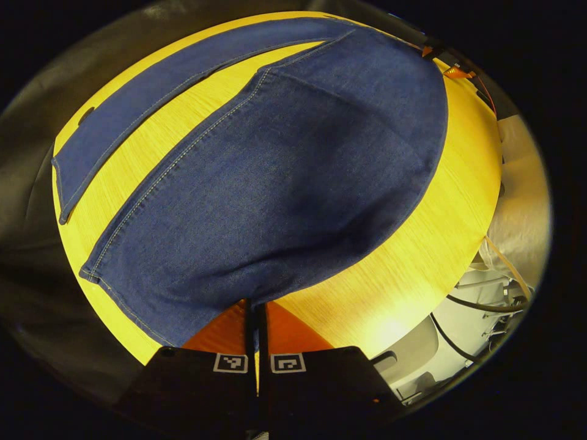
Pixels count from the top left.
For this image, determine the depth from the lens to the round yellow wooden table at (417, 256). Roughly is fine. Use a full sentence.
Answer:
Measured from the camera, the round yellow wooden table at (417, 256) is 14 cm away.
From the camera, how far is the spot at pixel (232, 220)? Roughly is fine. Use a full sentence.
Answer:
The z-distance from the camera to the spot at pixel (232, 220) is 14 cm.
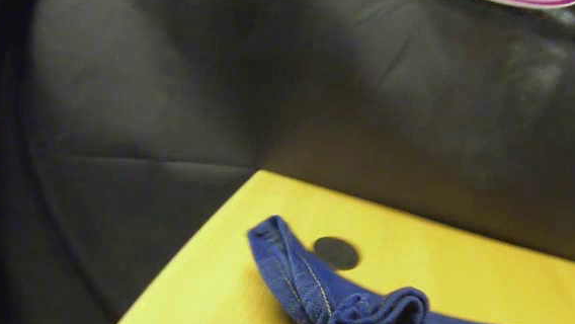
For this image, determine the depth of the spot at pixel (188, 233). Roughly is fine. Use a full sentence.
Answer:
Measured from the camera, the spot at pixel (188, 233) is 49 cm away.
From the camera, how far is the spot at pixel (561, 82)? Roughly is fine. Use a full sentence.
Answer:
The z-distance from the camera to the spot at pixel (561, 82) is 28 cm.
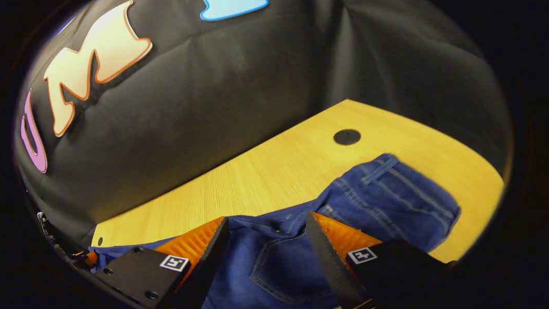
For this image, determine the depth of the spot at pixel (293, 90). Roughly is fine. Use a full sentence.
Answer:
Measured from the camera, the spot at pixel (293, 90) is 42 cm away.
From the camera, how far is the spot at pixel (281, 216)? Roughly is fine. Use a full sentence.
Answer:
The z-distance from the camera to the spot at pixel (281, 216) is 21 cm.
